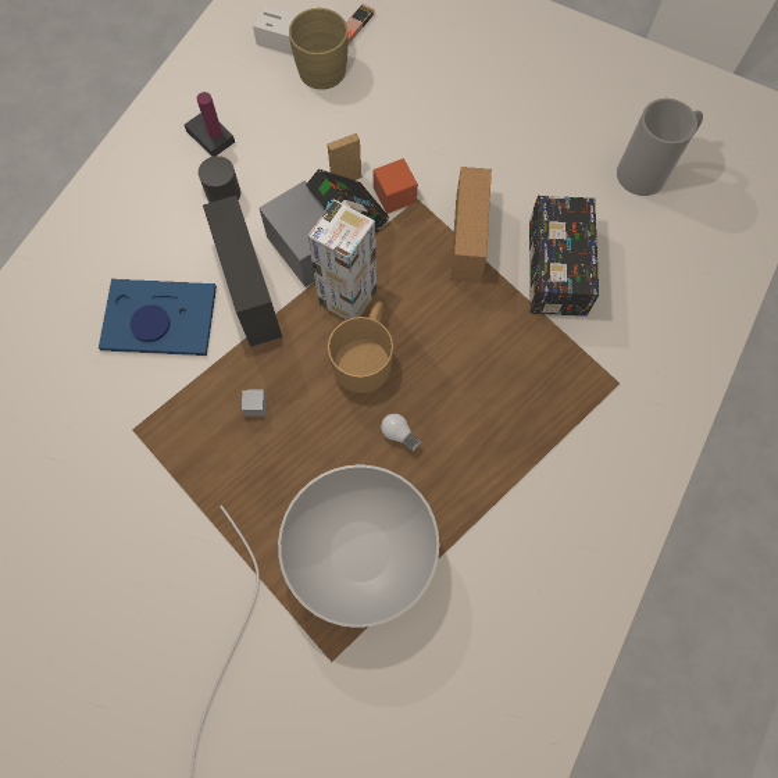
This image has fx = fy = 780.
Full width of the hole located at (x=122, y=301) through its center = 18 mm
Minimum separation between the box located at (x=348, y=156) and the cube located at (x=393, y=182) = 24 mm
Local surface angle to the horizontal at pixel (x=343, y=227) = 0 deg
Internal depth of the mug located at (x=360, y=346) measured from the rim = 59 mm
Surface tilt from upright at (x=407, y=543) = 52 deg
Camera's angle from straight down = 20 deg
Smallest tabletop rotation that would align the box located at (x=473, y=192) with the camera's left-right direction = 85 deg
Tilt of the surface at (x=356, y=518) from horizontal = 10 deg
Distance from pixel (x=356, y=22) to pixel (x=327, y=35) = 63 mm
